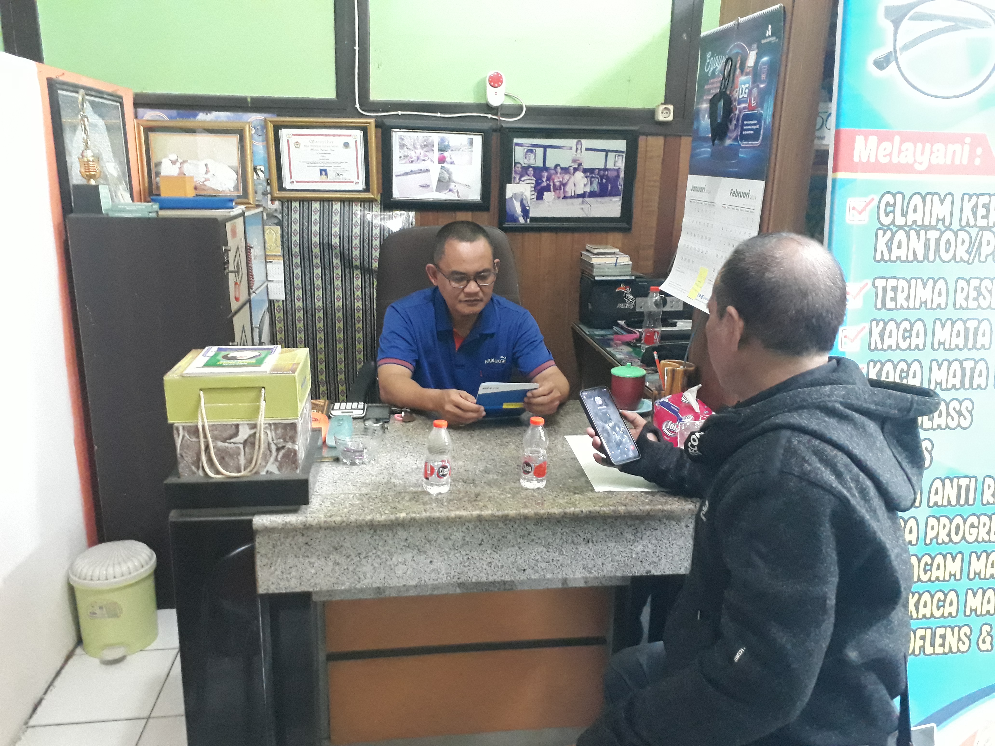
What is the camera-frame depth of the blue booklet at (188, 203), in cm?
244.0
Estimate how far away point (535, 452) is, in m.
1.56
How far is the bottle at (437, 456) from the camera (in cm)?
151.4
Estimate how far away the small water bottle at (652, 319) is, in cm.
265.0
